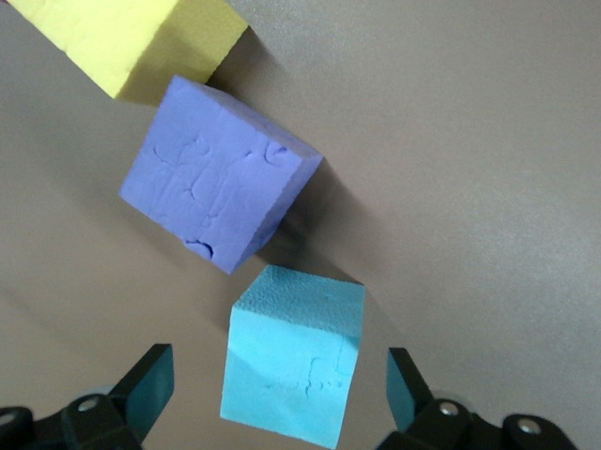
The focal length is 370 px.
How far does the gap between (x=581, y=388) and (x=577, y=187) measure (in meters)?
0.113

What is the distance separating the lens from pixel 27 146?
0.758ft

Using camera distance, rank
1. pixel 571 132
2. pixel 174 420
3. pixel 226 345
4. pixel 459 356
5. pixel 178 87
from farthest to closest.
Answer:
pixel 174 420 → pixel 226 345 → pixel 459 356 → pixel 571 132 → pixel 178 87

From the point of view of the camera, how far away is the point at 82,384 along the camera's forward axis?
26.8 cm

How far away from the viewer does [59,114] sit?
222 millimetres

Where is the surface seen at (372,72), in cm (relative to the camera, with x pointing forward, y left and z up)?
(18.4, -3.5, 7.9)

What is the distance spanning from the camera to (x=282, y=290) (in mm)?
189

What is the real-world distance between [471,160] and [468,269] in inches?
2.30

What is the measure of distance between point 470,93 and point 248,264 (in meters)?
0.153

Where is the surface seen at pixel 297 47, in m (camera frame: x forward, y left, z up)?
(0.188, 0.003, 0.094)

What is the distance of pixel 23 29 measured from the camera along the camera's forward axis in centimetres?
21.4

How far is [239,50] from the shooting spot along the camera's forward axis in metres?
0.194

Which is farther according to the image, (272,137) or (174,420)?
(174,420)

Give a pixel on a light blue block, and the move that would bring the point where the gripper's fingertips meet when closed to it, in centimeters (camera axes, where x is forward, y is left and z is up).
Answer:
(293, 367), offset (0.1, -0.6, -0.1)

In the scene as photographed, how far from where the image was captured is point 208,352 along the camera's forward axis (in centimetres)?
24.1

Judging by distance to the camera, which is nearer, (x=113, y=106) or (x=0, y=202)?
(x=113, y=106)

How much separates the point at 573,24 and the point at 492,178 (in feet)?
0.245

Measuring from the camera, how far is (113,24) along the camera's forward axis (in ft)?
0.471
